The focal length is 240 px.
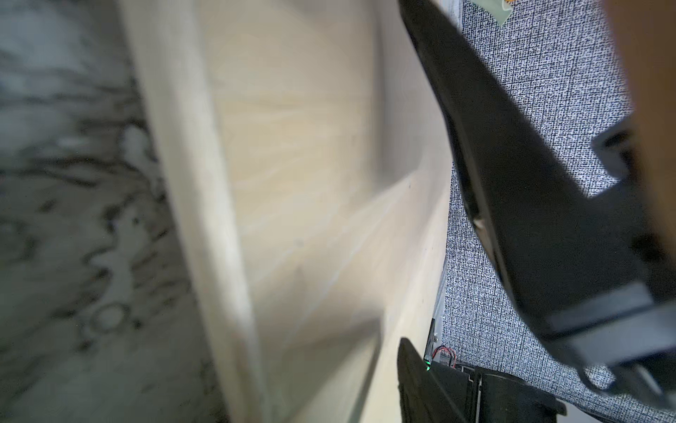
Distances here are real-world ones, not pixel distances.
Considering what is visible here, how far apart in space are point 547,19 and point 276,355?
62.8cm

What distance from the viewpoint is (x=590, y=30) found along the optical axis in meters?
0.395

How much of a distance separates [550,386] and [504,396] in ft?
1.549

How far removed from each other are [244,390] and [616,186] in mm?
99

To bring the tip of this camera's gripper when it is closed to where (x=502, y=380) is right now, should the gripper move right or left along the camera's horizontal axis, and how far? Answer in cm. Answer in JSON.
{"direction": "right", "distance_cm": 17.6}

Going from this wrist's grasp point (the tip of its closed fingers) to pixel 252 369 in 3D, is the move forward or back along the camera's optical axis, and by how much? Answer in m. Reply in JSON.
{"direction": "back", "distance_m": 0.034}

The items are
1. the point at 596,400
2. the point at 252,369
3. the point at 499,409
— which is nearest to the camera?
the point at 252,369

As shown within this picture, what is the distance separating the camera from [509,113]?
63 mm

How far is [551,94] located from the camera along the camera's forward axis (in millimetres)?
438

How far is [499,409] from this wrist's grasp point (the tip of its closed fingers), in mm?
265

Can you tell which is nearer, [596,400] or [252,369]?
[252,369]

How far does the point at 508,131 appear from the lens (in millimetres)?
62

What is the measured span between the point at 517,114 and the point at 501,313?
642mm

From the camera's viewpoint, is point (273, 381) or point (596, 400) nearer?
point (273, 381)

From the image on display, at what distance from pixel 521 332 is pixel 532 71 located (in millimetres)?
524

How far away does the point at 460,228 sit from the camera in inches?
21.66

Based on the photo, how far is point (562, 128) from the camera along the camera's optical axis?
0.443 meters

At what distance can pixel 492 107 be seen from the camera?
0.213 ft

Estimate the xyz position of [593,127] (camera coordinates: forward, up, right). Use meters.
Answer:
(0.422, 0.149, 0.444)

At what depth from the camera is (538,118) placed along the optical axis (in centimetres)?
45.5

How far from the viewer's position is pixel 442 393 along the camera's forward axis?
0.065m

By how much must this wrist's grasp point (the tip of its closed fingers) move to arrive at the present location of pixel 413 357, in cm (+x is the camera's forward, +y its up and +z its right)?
(-1.6, 0.6, 2.3)

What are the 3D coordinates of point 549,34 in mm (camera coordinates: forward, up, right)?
(419, 302, 362)

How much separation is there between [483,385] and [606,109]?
0.484 metres

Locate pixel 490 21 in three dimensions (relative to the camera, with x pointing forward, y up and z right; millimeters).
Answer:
(452, 348, 278)

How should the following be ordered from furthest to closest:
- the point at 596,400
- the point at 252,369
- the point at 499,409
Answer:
the point at 596,400
the point at 499,409
the point at 252,369
